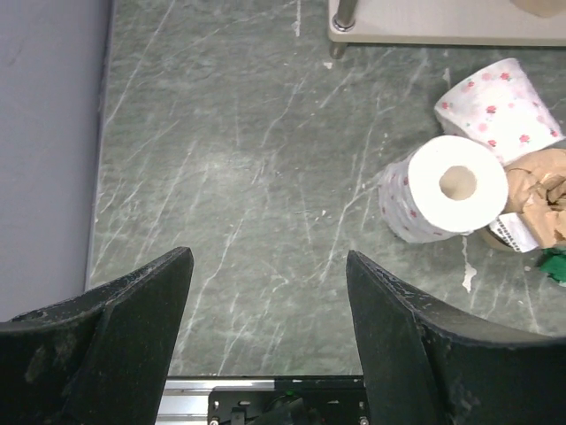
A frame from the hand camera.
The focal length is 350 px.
Question: To make the brown labelled paper towel roll at pixel [535, 176] bump the plain white roll at pixel [447, 190] by a sideways shove, should the shove go leftward or rightward, as the camera sees it?
Answer: leftward

Question: If you number the objects in this photo along a horizontal line so that the plain white roll at pixel [447, 190] gets a larger number than the brown labelled paper towel roll at pixel [535, 176], do you start counting from the right or left?
Answer: right

Question: If each object's y is its pixel distance from the top edge of the image, which is nearer zero, the floral white roll at pixel [496, 110] or the plain white roll at pixel [447, 190]?
Answer: the floral white roll

